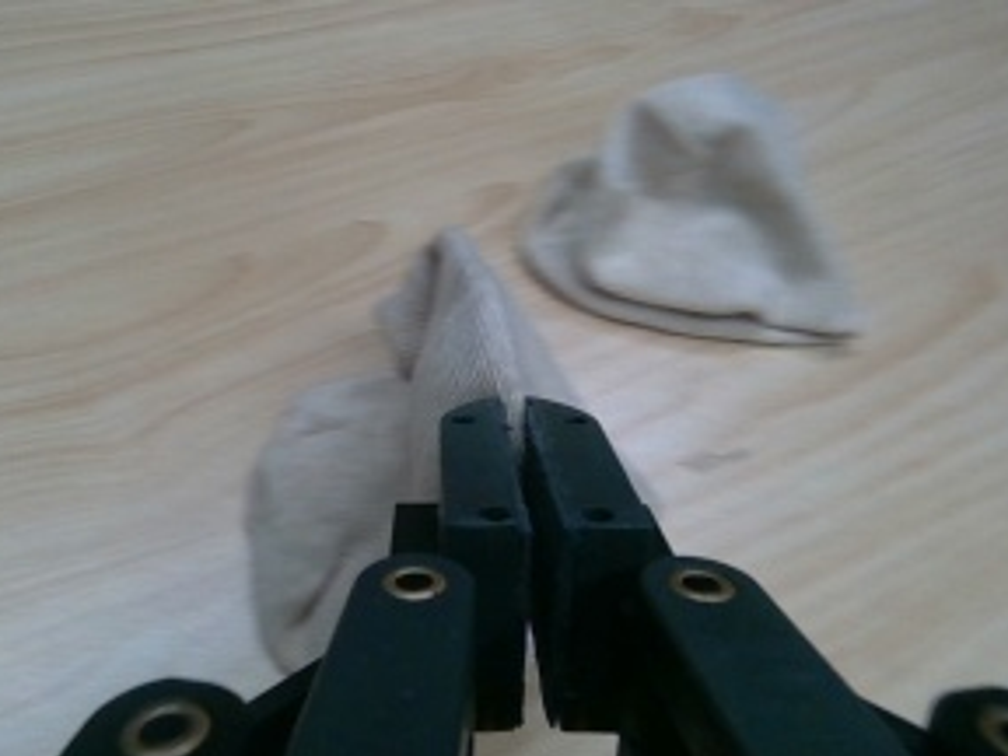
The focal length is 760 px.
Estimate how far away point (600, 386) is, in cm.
20.7
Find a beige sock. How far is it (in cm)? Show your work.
Pixel: (677, 243)
Opposite edges: (556, 287), (804, 192)
Size in the image = √((804 − 556)² + (287 − 192)²) = 266 px
Actual size ≈ 7.6 cm
Depth = focal length × actual size ÷ size in the image = 760 × 7.6 ÷ 266 = 21.7 cm
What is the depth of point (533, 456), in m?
0.095
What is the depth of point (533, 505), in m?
0.092
